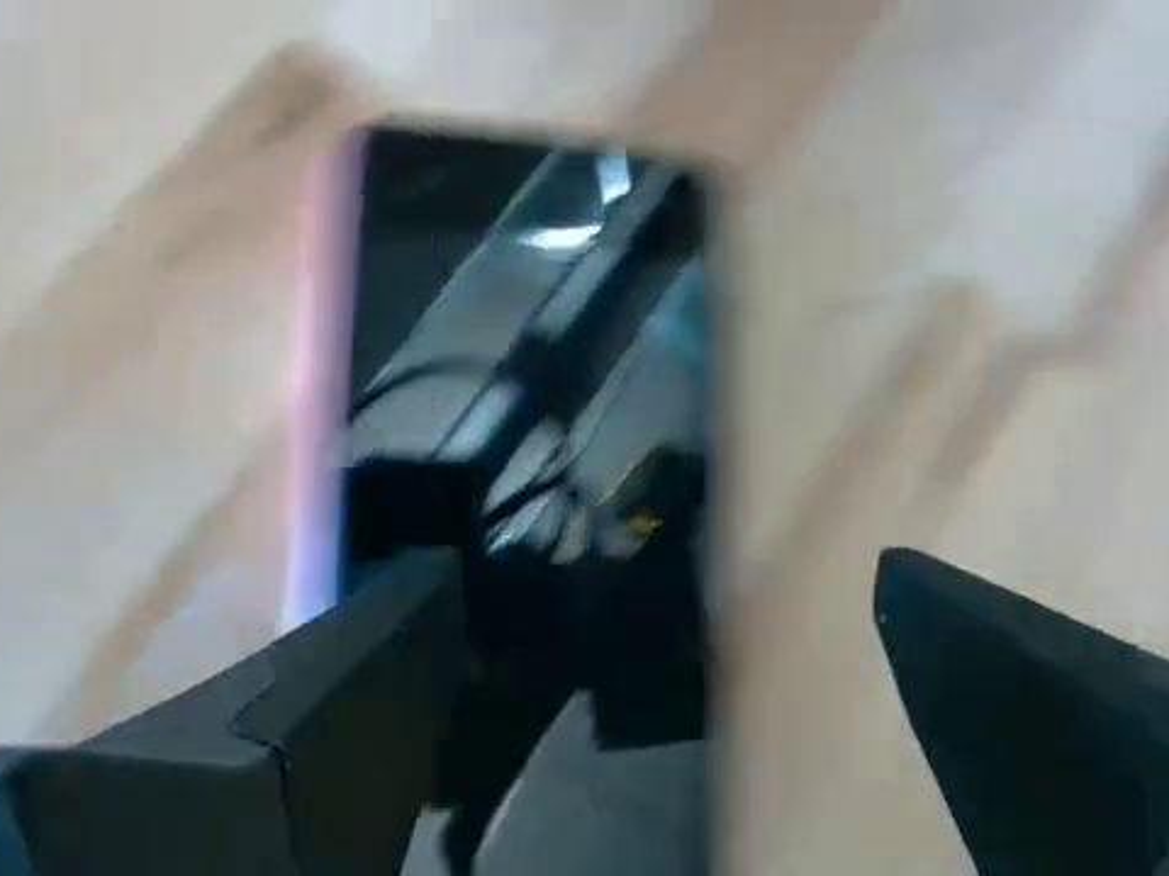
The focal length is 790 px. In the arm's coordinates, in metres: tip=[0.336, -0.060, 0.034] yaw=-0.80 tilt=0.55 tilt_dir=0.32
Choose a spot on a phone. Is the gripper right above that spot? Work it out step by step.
Phone: at (507, 319)
Where the gripper would land: (604, 576)
Offset right in the image ~ -0.018 m
Offset up in the image ~ 0.046 m
Image right, in the arm's axes = (cos(yaw), sin(yaw)) = (cos(-0.80), sin(-0.80)) = (0.697, -0.717)
Image up, in the arm's axes = (-sin(yaw), cos(yaw)) = (0.717, 0.697)
Move = offset right * image right + offset up * image up = -0.018 * (0.697, -0.717) + 0.046 * (0.717, 0.697) = (0.020, 0.045) m
New position = tip + move = (0.336, -0.060) + (0.020, 0.045) = (0.356, -0.015) m
Length of the move = sqrt(0.020**2 + 0.045**2) = 0.049 m
Lined up (within 0.02 m)? 0.049 >= 0.02, so no
